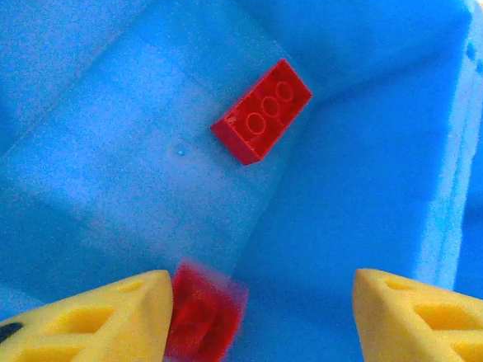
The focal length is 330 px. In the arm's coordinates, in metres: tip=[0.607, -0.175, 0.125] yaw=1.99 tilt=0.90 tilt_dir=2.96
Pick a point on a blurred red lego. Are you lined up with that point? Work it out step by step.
Blurred red lego: at (199, 313)
Going straight down, the gripper lands at: (191, 276)
Error right in the image ≈ 0.004 m
Error up in the image ≈ -0.015 m
Image right, in the arm's axes = (cos(yaw), sin(yaw)) = (cos(1.99), sin(1.99)) = (-0.407, 0.913)
Image up, in the arm's axes = (-sin(yaw), cos(yaw)) = (-0.913, -0.407)
Move = error right × image right + error up × image up = 0.004 × (-0.407, 0.913) + (-0.015) × (-0.913, -0.407) = (0.012, 0.010) m
New position = tip + move = (0.607, -0.175) + (0.012, 0.010) = (0.619, -0.165) m
Length of the move = √(0.012² + 0.010²) = 0.016 m
Lined up (within 0.02 m)? 0.016 < 0.02, so yes
